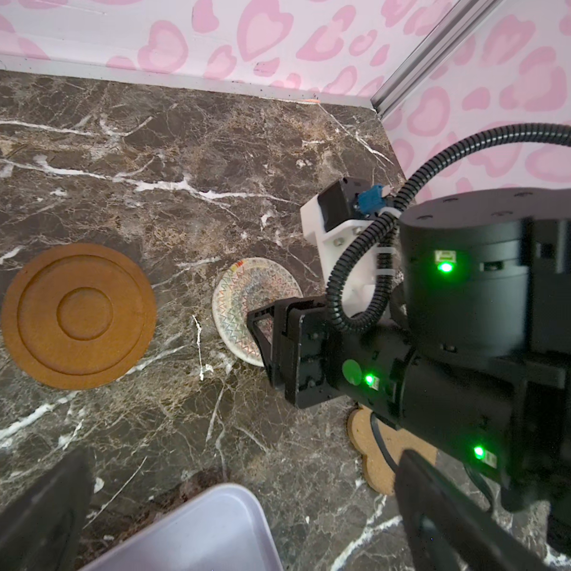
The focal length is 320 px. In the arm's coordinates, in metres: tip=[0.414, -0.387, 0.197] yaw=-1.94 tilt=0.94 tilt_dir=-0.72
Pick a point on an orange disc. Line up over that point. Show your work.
Orange disc: at (79, 308)
Where the gripper would land: (136, 445)
Gap right in the picture ~ -0.056 m
Gap up in the picture ~ 0.093 m
Picture right, in the arm's axes = (cos(yaw), sin(yaw)) = (cos(-1.94), sin(-1.94)) = (-0.361, -0.933)
Picture up, in the arm's axes = (-sin(yaw), cos(yaw)) = (0.933, -0.361)
Move = gap right * picture right + gap up * picture up = -0.056 * (-0.361, -0.933) + 0.093 * (0.933, -0.361) = (0.107, 0.019) m
Goal = tip + move = (0.414, -0.387) + (0.107, 0.019) = (0.521, -0.368) m
Length of the move = sqrt(0.107**2 + 0.019**2) = 0.109 m
Already lined up (within 0.02 m)? 0.109 >= 0.02, so no
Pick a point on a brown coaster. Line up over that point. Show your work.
Brown coaster: at (377, 462)
Where the gripper would land: (136, 445)
Gap right in the picture ~ 0.237 m
Gap up in the picture ~ -0.022 m
Picture right, in the arm's axes = (cos(yaw), sin(yaw)) = (cos(-1.94), sin(-1.94)) = (-0.361, -0.933)
Picture up, in the arm's axes = (-sin(yaw), cos(yaw)) = (0.933, -0.361)
Move = gap right * picture right + gap up * picture up = 0.237 * (-0.361, -0.933) + (-0.022) * (0.933, -0.361) = (-0.106, -0.213) m
Goal = tip + move = (0.414, -0.387) + (-0.106, -0.213) = (0.308, -0.600) m
Length of the move = sqrt((-0.106)**2 + (-0.213)**2) = 0.238 m
Already lined up (within 0.02 m)? 0.238 >= 0.02, so no
